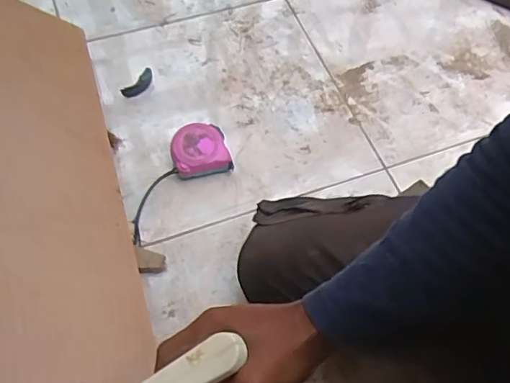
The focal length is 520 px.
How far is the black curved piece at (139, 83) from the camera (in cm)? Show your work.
Endpoints: (123, 95), (152, 70)
True size: about 6.1 cm
Apparent size = sqrt((152 - 123)^2 + (95 - 70)^2) = 38 px
Depth = focal length * true size / apparent size = 520 * 6.1 / 38 = 83.5 cm
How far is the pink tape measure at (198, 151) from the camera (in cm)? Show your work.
Endpoints: (170, 155), (226, 144)
True size: about 8.1 cm
Apparent size = sqrt((226 - 170)^2 + (155 - 144)^2) = 57 px
Depth = focal length * true size / apparent size = 520 * 8.1 / 57 = 73.9 cm
